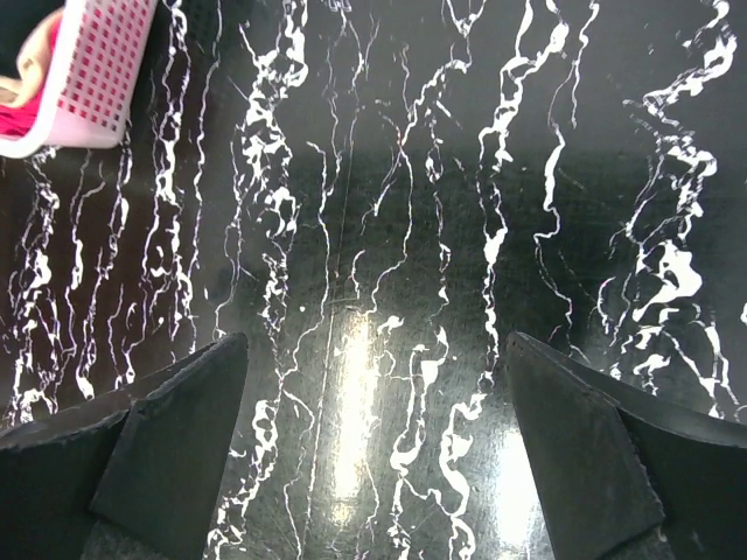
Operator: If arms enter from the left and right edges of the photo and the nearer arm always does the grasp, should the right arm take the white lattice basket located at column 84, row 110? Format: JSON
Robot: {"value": "no"}
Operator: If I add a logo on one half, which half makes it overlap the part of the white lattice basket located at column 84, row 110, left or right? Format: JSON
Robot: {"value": "left"}
